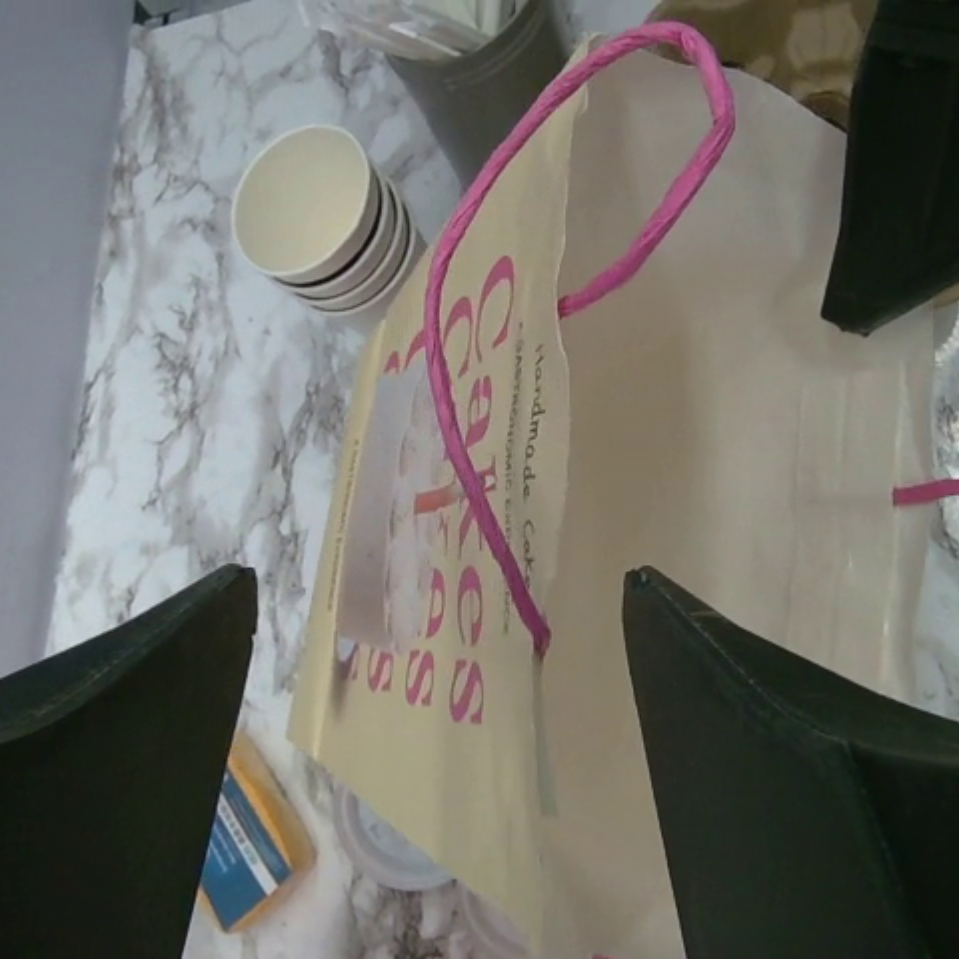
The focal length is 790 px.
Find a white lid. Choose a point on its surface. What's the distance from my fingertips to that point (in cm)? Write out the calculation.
Where the fingertips would meet: pixel (437, 587), depth ~ 14.9 cm
White lid: pixel (374, 844), depth ~ 47.5 cm
Forward = object depth - fingertip depth = 47.5 - 14.9 = 32.6 cm
Right of the fingertips ~ -5.2 cm
Down from the fingertips ~ 19.8 cm
Total distance = sqrt(forward**2 + right**2 + down**2) = sqrt(32.6**2 + (-5.2)**2 + 19.8**2) = 38.5 cm
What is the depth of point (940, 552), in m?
0.428
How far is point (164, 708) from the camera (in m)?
0.105
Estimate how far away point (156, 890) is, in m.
0.103
